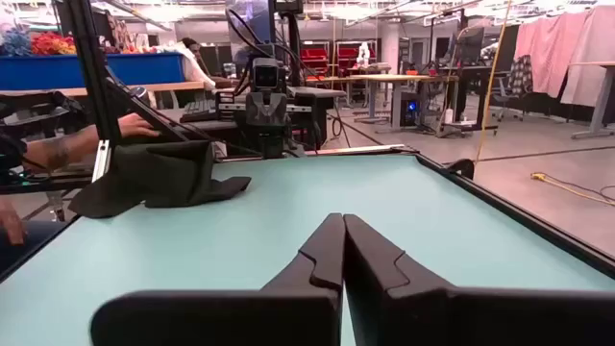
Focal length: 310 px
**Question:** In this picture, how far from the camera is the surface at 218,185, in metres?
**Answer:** 0.610 m

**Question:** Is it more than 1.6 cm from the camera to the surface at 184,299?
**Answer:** yes

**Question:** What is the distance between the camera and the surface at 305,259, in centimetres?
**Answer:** 7.1 cm

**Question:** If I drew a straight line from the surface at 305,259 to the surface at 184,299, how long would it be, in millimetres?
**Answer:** 38 mm

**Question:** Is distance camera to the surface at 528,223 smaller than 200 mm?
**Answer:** no

